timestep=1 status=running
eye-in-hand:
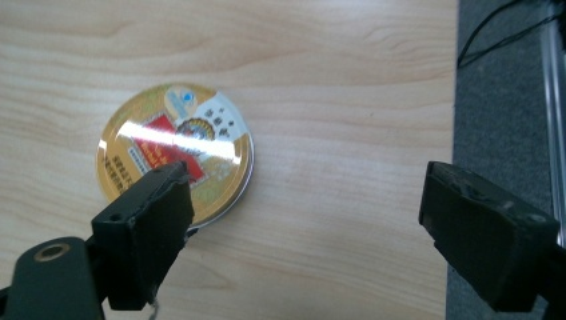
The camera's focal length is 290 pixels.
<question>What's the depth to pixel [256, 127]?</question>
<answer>15.8 cm.</answer>
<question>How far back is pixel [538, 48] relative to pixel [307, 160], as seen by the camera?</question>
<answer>74.8 cm.</answer>
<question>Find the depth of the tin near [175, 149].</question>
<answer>13.1 cm.</answer>
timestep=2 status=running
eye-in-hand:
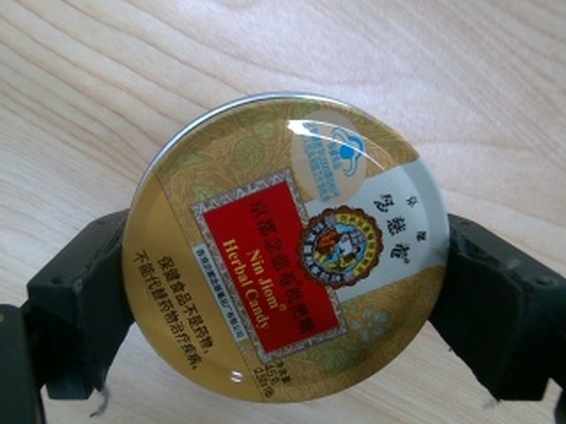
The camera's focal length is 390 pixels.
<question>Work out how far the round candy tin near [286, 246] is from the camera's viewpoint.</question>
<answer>7.0 cm.</answer>
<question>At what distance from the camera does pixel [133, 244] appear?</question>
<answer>6.8 cm.</answer>
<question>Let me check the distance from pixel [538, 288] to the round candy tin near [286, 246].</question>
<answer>4.1 cm.</answer>
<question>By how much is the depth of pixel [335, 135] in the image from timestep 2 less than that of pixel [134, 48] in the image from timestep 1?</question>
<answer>10.6 cm.</answer>
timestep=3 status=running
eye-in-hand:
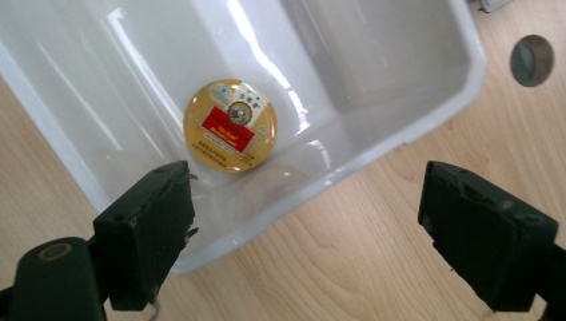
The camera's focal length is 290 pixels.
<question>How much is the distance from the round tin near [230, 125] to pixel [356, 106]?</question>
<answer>11.0 cm.</answer>
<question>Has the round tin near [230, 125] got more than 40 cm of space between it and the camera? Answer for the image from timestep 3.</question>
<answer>No.</answer>
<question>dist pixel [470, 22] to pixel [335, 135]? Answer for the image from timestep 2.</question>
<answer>10.7 cm.</answer>
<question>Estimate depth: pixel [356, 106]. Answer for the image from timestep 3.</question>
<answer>25.1 cm.</answer>
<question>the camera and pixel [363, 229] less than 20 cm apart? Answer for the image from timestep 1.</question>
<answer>Yes.</answer>
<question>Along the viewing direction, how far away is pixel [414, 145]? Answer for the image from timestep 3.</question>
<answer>26.6 cm.</answer>
